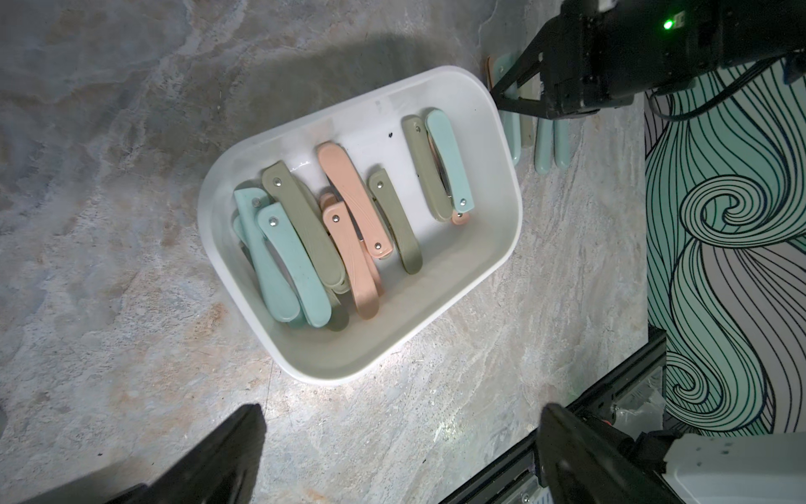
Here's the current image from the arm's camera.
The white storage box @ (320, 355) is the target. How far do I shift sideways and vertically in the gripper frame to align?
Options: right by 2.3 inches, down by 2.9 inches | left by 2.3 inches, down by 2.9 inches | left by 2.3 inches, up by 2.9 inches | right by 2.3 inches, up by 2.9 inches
left by 2.3 inches, down by 2.9 inches
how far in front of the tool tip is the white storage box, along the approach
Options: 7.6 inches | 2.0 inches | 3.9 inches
3.9 inches
